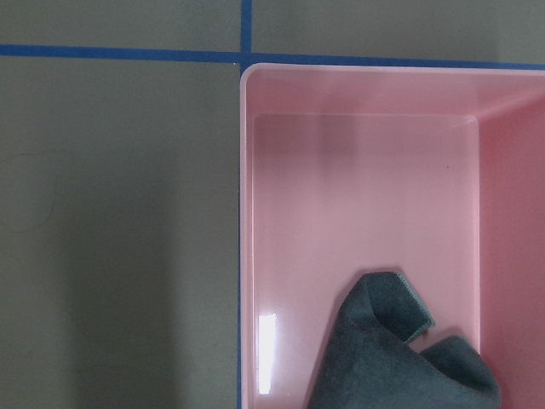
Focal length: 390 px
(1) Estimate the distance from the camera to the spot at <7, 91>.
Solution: about 352 mm
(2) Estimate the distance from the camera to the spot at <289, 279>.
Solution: about 372 mm
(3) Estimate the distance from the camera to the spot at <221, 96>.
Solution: about 368 mm
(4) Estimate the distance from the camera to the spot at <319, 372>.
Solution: about 363 mm
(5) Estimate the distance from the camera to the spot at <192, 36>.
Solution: about 365 mm
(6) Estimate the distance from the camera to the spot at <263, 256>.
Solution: about 370 mm
